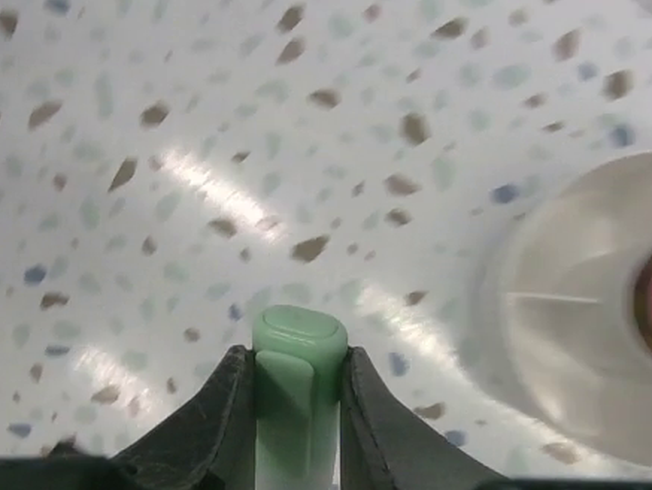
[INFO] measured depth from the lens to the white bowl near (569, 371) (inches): 11.0
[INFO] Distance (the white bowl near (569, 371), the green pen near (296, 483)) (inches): 7.1
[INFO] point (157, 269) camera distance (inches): 15.2
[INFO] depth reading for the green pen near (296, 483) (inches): 5.8
